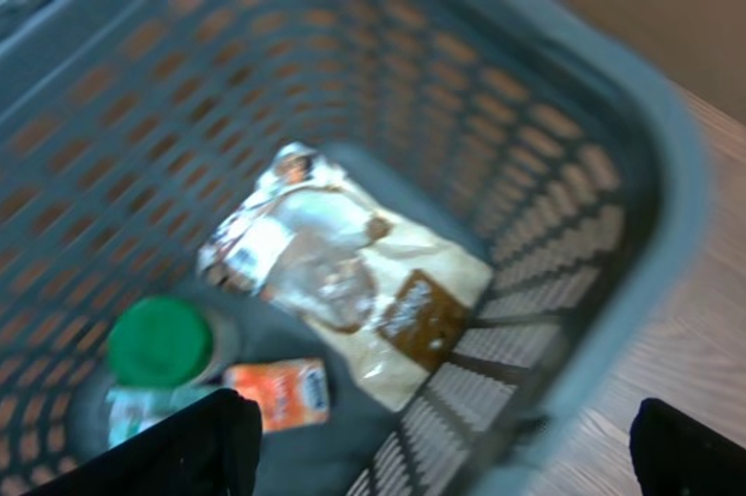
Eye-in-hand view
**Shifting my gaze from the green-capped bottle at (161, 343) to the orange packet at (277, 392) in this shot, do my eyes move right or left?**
Right.

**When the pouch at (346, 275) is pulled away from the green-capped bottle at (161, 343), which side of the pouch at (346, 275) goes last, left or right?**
Left.

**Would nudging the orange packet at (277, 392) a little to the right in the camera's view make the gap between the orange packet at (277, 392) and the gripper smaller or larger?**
Smaller.

